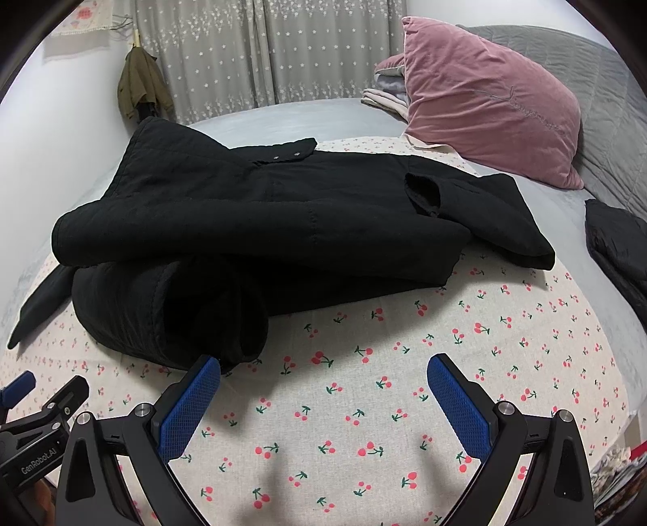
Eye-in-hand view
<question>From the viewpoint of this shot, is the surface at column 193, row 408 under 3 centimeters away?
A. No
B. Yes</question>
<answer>A</answer>
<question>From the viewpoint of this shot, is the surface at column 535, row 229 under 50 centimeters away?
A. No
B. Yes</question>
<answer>B</answer>
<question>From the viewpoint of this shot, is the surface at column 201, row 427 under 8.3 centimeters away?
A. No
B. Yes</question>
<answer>A</answer>
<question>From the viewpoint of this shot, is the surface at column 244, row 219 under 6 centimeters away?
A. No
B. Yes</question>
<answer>A</answer>
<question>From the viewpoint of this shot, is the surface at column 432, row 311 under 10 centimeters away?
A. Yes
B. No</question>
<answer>B</answer>
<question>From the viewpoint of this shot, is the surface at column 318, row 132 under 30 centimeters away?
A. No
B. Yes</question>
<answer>A</answer>
